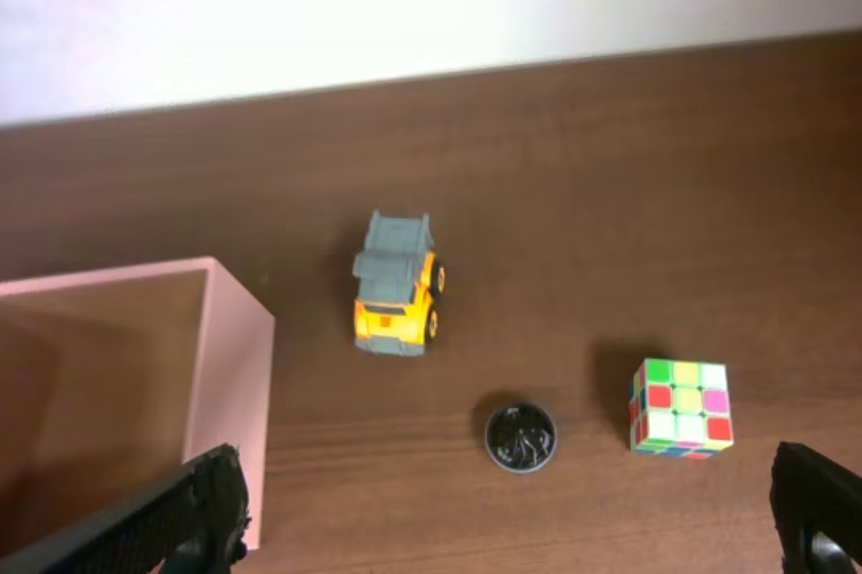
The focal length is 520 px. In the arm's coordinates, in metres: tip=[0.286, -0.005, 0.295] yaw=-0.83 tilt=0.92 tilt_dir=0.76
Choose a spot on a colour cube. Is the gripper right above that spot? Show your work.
Colour cube: at (680, 416)
Spot straight below the gripper: (506, 541)
Offset right in the image ~ 0.118 m
Offset up in the image ~ 0.073 m
Image right, in the arm's axes = (cos(yaw), sin(yaw)) = (cos(-0.83), sin(-0.83)) = (0.675, -0.738)
Image up, in the arm's axes = (-sin(yaw), cos(yaw)) = (0.738, 0.675)
Move = offset right * image right + offset up * image up = 0.118 * (0.675, -0.738) + 0.073 * (0.738, 0.675) = (0.134, -0.038) m
Target = tip + move = (0.286, -0.005) + (0.134, -0.038) = (0.420, -0.043) m
Distance to move = sqrt(0.134**2 + (-0.038)**2) = 0.139 m
Lined up (within 0.02 m)? 0.139 >= 0.02, so no
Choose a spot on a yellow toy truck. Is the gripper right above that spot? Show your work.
Yellow toy truck: at (396, 268)
Spot straight below the gripper: (506, 541)
Offset right in the image ~ -0.079 m
Offset up in the image ~ 0.179 m
Image right, in the arm's axes = (cos(yaw), sin(yaw)) = (cos(-0.83), sin(-0.83)) = (0.675, -0.738)
Image up, in the arm's axes = (-sin(yaw), cos(yaw)) = (0.738, 0.675)
Move = offset right * image right + offset up * image up = -0.079 * (0.675, -0.738) + 0.179 * (0.738, 0.675) = (0.079, 0.179) m
Target = tip + move = (0.286, -0.005) + (0.079, 0.179) = (0.365, 0.174) m
Distance to move = sqrt(0.079**2 + 0.179**2) = 0.196 m
Lined up (within 0.02 m)? 0.196 >= 0.02, so no
